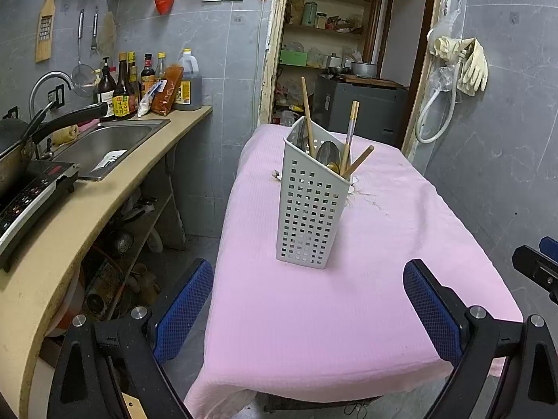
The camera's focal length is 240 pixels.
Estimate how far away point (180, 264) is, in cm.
110.3
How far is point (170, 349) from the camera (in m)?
0.06
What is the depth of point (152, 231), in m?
1.04
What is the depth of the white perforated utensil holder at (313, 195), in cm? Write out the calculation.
Actual span ≈ 7.2 cm
Opposite edges: (280, 190), (347, 195)
Apparent span = √((347 - 280)² + (195 - 190)²) = 67 px
Depth = focal length · actual span / apparent span = 240 · 7.2 / 67 = 25.8 cm
